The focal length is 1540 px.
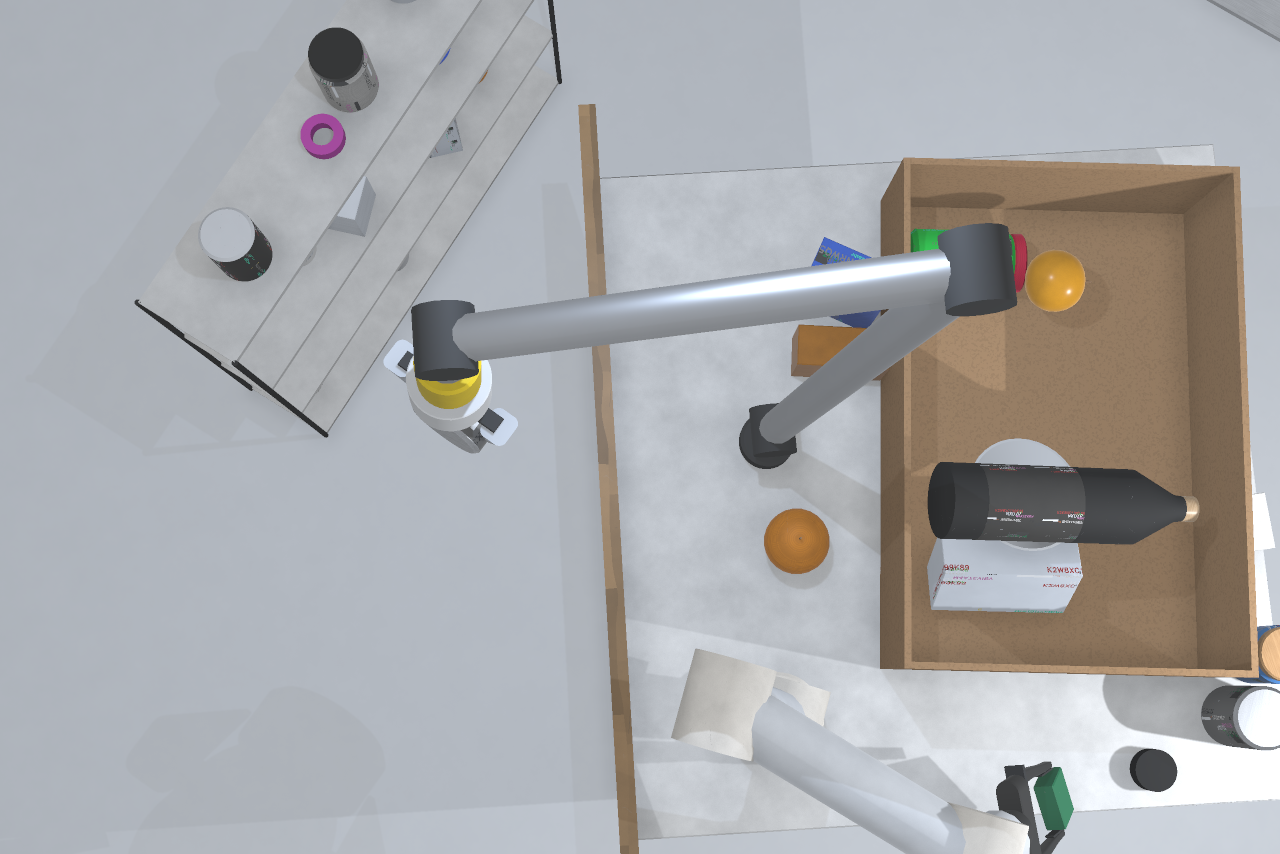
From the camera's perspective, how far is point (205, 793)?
263.0 cm

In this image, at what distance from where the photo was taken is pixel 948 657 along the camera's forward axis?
190.4cm

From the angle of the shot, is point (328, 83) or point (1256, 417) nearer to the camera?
point (328, 83)

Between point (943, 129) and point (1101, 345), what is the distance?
967 millimetres

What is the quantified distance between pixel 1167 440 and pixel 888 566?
0.41 metres

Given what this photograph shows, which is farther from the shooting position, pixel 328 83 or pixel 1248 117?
pixel 1248 117

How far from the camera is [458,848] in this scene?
2619 millimetres

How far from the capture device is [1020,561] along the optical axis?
1820mm

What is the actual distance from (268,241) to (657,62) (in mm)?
1005

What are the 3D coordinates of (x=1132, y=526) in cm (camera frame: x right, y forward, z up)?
(56.2, 176.0, -11.4)

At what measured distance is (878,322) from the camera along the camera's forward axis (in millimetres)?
1335

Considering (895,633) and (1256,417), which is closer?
(895,633)

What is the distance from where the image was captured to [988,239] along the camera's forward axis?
1.12 meters

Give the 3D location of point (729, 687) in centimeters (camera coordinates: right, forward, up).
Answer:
(8.9, 152.6, -25.8)

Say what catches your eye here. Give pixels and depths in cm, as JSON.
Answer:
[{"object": "block", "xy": [1054, 799], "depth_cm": 177.2}, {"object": "can", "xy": [1243, 716], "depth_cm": 179.0}]

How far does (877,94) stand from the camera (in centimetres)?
283.8

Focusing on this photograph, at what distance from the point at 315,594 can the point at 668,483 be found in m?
0.98

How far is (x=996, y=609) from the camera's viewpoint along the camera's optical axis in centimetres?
188.4
